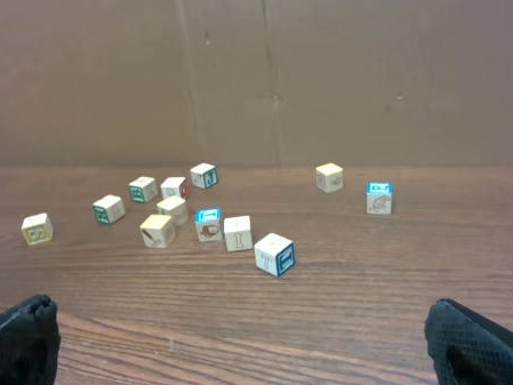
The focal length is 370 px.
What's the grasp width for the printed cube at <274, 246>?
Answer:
4.1 centimeters.
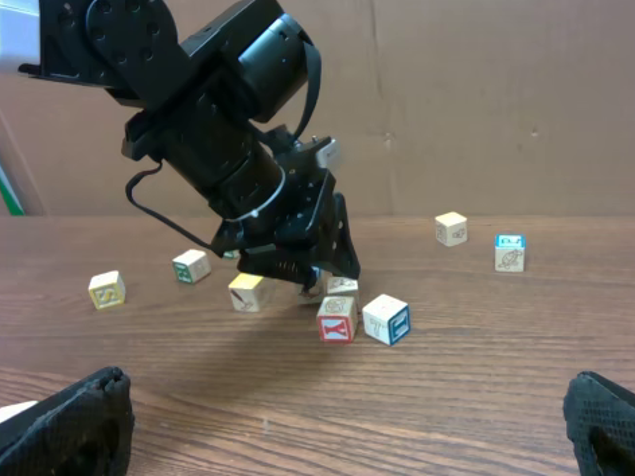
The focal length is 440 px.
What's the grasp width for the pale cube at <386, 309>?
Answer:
4.1 centimeters.
